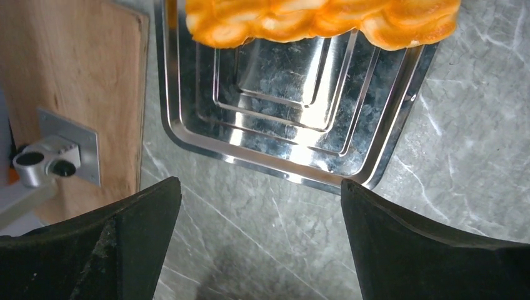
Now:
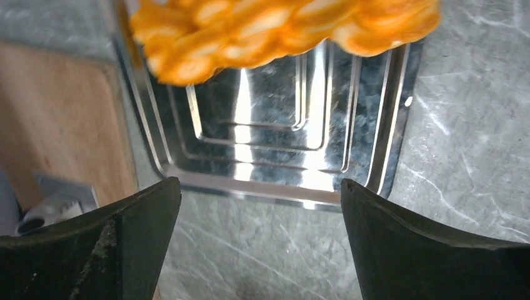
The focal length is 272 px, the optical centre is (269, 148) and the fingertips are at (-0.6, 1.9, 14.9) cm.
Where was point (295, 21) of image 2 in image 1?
[332, 6]
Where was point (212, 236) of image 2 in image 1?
[203, 201]
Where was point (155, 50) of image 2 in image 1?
[196, 8]
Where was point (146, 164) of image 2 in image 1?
[156, 119]
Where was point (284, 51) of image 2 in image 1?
[315, 32]
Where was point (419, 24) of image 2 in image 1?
[437, 28]
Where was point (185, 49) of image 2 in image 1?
[226, 12]
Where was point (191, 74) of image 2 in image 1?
[224, 37]
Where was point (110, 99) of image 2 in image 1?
[138, 48]
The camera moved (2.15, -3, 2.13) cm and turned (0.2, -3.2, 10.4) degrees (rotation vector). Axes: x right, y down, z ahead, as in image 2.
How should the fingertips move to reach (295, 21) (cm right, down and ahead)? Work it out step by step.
In image 1: (332, 6)
Lens distortion: small
With the camera's turn undone = (332, 6) rotated by (-0.2, 3.2, -10.4) degrees = (321, -5)
Disparity in x = 321 - 295 = 26 px
Pixels from centre = 321 - 269 = 52 px
Depth = (focal length · move right - pixels from centre · move ahead) / disparity = (272 · 2.15 - 52 · 2.13) / 26 = (584.8 - 110.76) / 26 = 474.04 / 26 = 18.2 cm
Right of the camera = (x - centre x) · depth / focal length = (295 - 269) · 18.2 / 272 = 1.7 cm
Down from the camera = (y - centre y) · depth / focal length = (21 - 148) · 18.2 / 272 = -8.5 cm
From the fingertips = (right, down, depth) - fingertips = (1.7, -8.5, 18.2) - (-0.6, 1.9, 14.9) = (2.3, -10.4, 3.3) cm
Between the fingers? no
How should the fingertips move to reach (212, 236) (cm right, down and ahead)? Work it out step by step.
In image 1: (203, 201)
Lens distortion: small
With the camera's turn undone = (203, 201) rotated by (-0.2, 3.2, -10.4) degrees = (229, 211)
Disparity in y = 211 - 236 = -25 px
Pixels from centre = 211 - 148 = 63 px
Depth = (focal length · move down - pixels from centre · move ahead) / disparity = (272 · (-3) - 63 · 2.13) / (-25) = (-816 - 134.19) / (-25) = -950.19 / (-25) = 38.0 cm
Right of the camera = (x - centre x) · depth / focal length = (212 - 269) · 38.0 / 272 = -8.0 cm
Down from the camera = (y - centre y) · depth / focal length = (236 - 148) · 38.0 / 272 = 12.3 cm
From the fingertips = (right, down, depth) - fingertips = (-8.0, 12.3, 38.0) - (-0.6, 1.9, 14.9) = (-7.4, 10.4, 23.1) cm
Between the fingers? no
